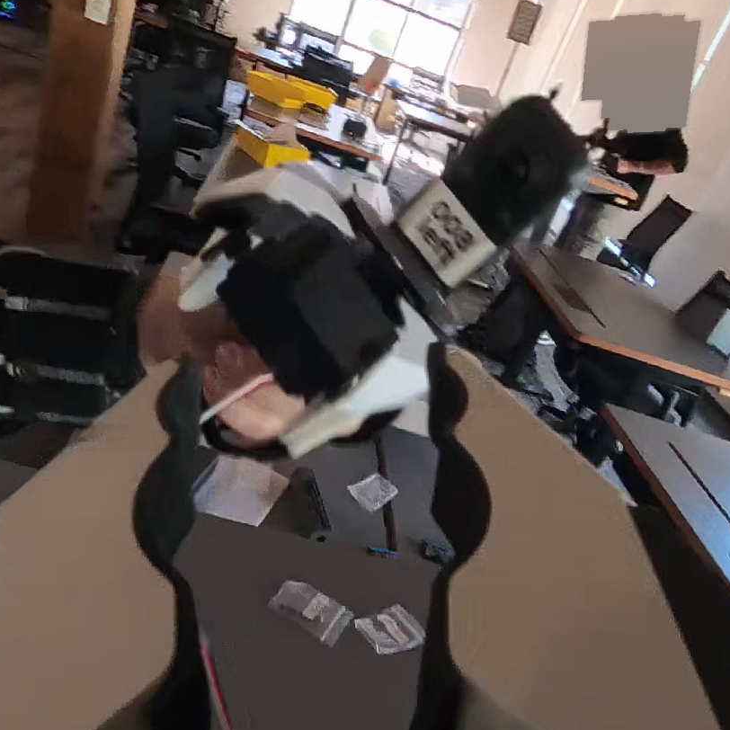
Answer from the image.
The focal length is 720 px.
Input: Compare the depth of the point at 549,374 and the point at 42,145. Which is farther?
Output: point at 549,374
Input: Compared to the point at 617,304, how much farther from the lens is the point at 279,87? In m, please. Number only.
Output: 0.98
Input: Which one is closer up, the point at 318,702 or the point at 420,625?
Output: point at 318,702
